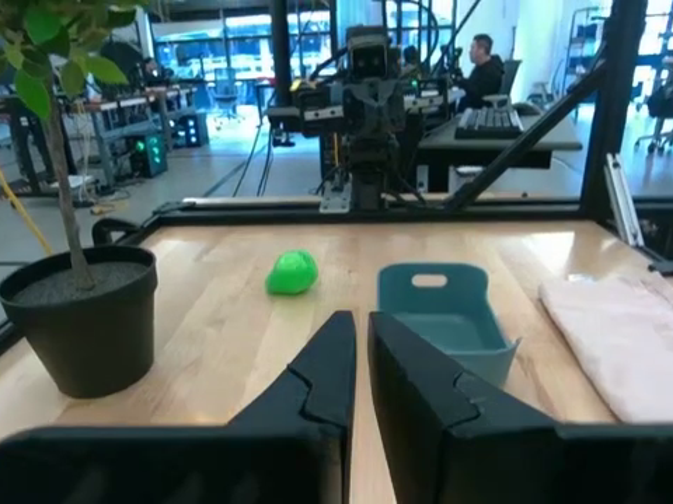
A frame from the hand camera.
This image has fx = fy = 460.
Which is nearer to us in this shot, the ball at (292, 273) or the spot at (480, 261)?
the ball at (292, 273)

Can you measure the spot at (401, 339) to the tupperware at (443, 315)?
about 0.379 meters

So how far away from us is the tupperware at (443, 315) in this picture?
about 0.453 meters

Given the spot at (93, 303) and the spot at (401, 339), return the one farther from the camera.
the spot at (93, 303)

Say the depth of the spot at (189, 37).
about 4.233 meters

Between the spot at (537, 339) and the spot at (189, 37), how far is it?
about 4.628 meters

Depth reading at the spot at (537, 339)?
about 0.421 meters

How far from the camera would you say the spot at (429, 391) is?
about 0.068 meters

